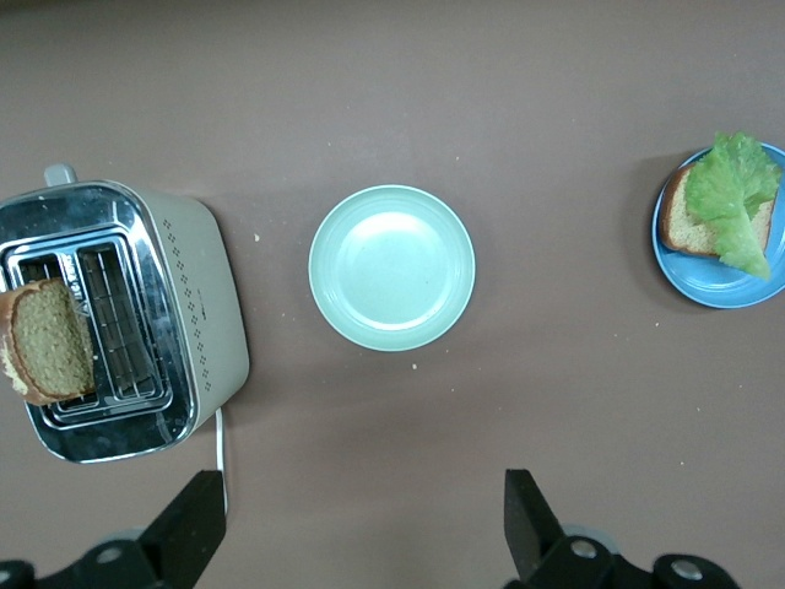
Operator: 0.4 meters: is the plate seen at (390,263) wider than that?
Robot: no
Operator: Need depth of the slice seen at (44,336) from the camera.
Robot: about 0.398 meters
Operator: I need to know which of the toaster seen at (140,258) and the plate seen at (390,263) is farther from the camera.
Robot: the plate
